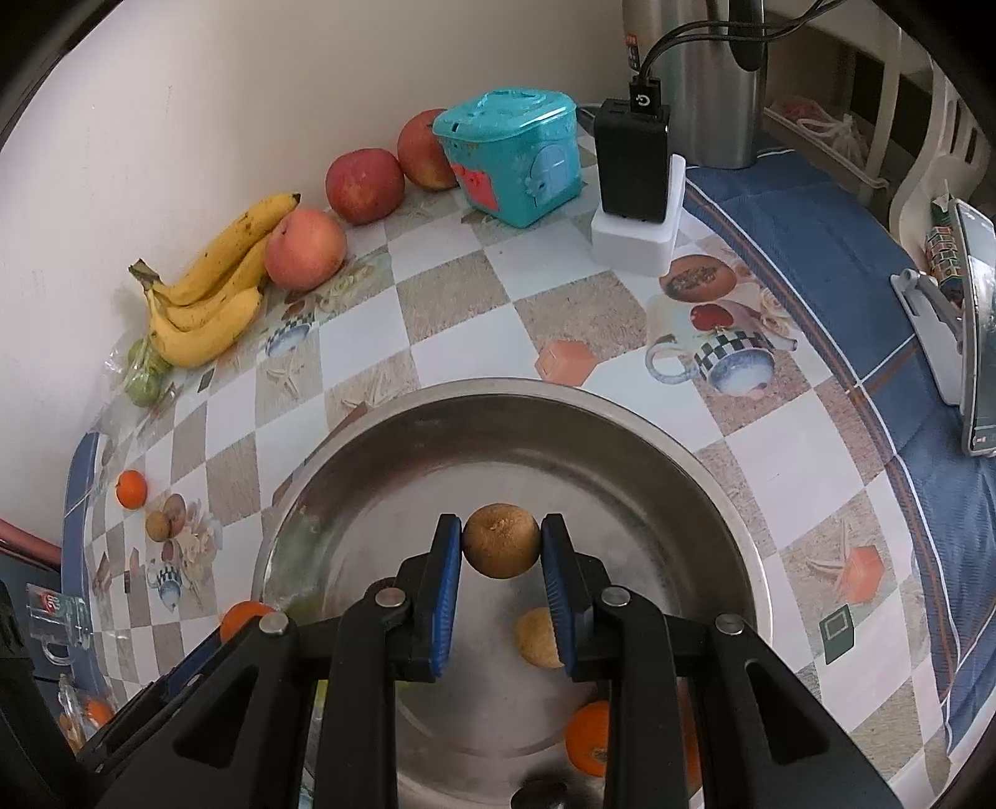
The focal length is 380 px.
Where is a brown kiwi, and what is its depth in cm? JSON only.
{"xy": [499, 532], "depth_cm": 11.1}
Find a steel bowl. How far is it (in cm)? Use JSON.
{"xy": [458, 447], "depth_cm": 18.0}
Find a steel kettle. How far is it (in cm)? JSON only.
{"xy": [703, 130], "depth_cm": 21.2}
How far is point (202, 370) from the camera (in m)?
0.30
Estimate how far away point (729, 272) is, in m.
0.19
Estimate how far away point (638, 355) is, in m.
0.19
